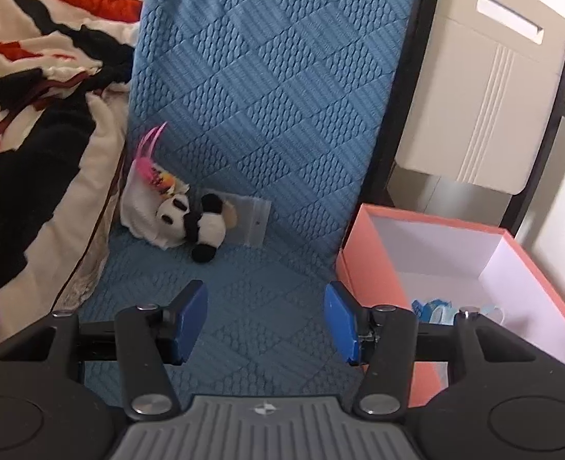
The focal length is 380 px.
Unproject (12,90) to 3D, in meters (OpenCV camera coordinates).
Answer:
(-0.351, -0.174, 0.388)

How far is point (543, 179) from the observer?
73.3 cm

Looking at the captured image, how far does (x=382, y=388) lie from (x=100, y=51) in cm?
75.8

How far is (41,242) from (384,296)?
1.253ft

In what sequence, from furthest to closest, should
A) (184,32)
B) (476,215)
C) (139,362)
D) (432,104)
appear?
(476,215) > (432,104) > (184,32) > (139,362)

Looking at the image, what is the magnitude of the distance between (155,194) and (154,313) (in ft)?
1.543

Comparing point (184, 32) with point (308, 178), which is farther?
point (308, 178)

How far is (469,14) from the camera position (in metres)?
0.458

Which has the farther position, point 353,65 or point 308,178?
point 308,178

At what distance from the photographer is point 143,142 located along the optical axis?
0.499 metres

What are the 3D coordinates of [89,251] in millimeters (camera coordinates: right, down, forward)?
(-241, 31, 444)

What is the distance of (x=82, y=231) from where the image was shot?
40.5cm

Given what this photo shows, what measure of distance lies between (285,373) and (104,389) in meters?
0.205

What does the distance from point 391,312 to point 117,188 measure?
487mm

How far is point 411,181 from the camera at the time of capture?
1.465 metres

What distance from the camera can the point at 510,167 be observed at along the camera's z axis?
59.8 cm

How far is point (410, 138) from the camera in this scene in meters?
0.547

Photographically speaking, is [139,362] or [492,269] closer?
[139,362]

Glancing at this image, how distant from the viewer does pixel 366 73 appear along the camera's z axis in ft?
1.604

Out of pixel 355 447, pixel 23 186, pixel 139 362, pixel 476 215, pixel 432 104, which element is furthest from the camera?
pixel 476 215

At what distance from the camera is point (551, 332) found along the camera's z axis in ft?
1.586

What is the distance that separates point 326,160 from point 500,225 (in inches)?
15.82

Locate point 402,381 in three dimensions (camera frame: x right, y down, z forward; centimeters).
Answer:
(2.4, 3.0, 7.0)
